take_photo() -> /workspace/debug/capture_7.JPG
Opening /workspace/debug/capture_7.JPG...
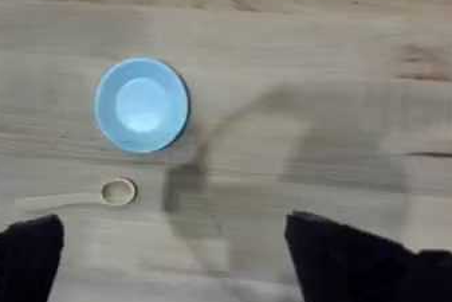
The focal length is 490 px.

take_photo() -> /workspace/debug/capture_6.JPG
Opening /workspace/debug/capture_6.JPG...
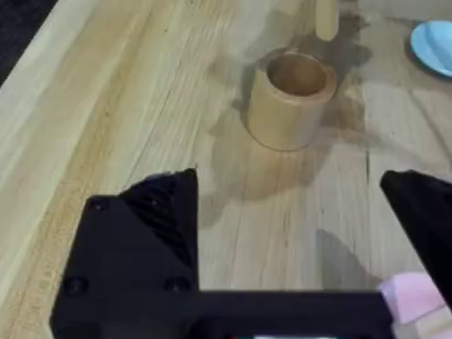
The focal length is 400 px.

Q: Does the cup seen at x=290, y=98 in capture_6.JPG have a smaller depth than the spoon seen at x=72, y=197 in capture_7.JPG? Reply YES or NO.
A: YES.
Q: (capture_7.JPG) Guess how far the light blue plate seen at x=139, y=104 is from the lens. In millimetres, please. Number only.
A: 416
